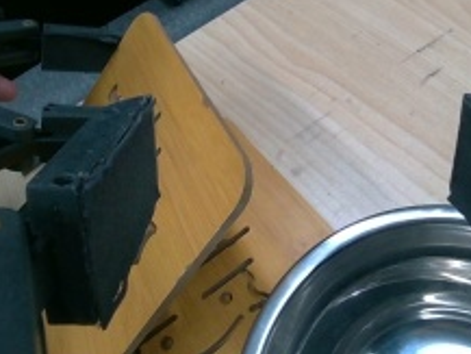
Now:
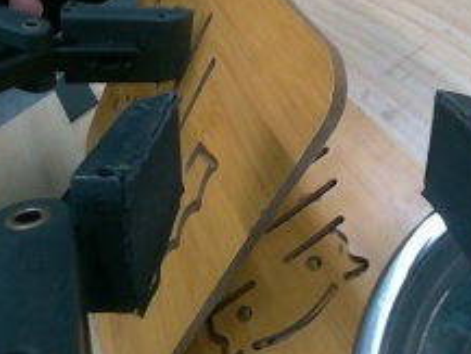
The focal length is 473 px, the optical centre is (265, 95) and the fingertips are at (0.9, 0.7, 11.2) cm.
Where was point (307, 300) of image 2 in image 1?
[218, 330]
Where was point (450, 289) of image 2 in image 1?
[330, 305]
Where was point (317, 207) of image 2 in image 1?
[233, 250]
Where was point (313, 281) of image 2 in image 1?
[225, 313]
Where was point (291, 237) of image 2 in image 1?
[210, 276]
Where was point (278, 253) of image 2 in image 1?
[199, 290]
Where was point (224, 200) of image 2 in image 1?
[159, 256]
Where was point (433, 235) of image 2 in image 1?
[317, 259]
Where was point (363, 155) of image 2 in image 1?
[272, 206]
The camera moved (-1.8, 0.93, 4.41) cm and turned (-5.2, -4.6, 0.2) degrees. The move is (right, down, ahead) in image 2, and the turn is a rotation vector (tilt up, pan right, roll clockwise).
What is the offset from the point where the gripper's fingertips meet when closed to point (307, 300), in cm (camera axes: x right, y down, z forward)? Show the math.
Match in image 1: (218, 330)
Lens distortion: small
Without the rotation = (218, 330) rotated by (5.2, 4.6, -0.2) degrees = (258, 278)
Disparity in x = 258 - 307 = -49 px
Pixels from centre = 258 - 265 = -7 px
Depth = (focal length · move right - pixels from centre · move ahead) / disparity = (473 · (-1.8) - (-7) · 4.41) / (-49) = (-851.4 - (-30.87)) / (-49) = -820.53 / (-49) = 16.7 cm
Right of the camera = (x - centre x) · depth / focal length = (307 - 265) · 16.7 / 473 = 1.5 cm
Down from the camera = (y - centre y) · depth / focal length = (300 - 95) · 16.7 / 473 = 7.2 cm
From the fingertips = (right, down, depth) - fingertips = (1.5, 7.2, 16.7) - (0.9, 0.7, 11.2) = (0.6, 6.5, 5.5) cm
Between the fingers? no
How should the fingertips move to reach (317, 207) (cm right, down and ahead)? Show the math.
Match in image 1: (233, 250)
Lens distortion: small
Without the rotation = (233, 250) rotated by (5.2, 4.6, -0.2) degrees = (272, 203)
Disparity in x = 272 - 317 = -45 px
Pixels from centre = 272 - 265 = 7 px
Depth = (focal length · move right - pixels from centre · move ahead) / disparity = (473 · (-1.8) - 7 · 4.41) / (-45) = (-851.4 - 30.87) / (-45) = -882.27 / (-45) = 19.6 cm
Right of the camera = (x - centre x) · depth / focal length = (317 - 265) · 19.6 / 473 = 2.2 cm
Down from the camera = (y - centre y) · depth / focal length = (207 - 95) · 19.6 / 473 = 4.6 cm
From the fingertips = (right, down, depth) - fingertips = (2.2, 4.6, 19.6) - (0.9, 0.7, 11.2) = (1.3, 3.9, 8.4) cm
Between the fingers? no
